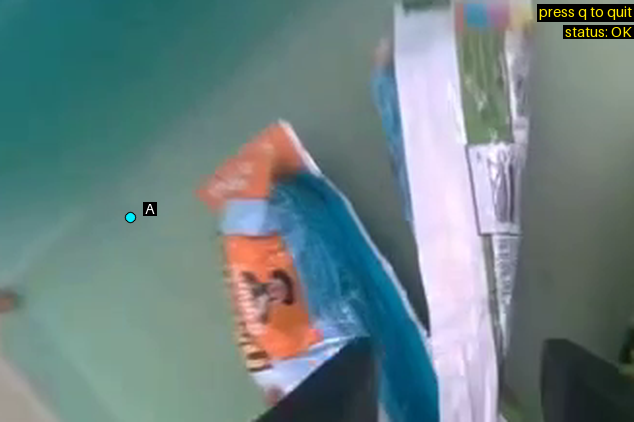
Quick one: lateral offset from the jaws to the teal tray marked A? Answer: Should be 86 mm to the left.
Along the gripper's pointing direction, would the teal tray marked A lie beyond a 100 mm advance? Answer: no
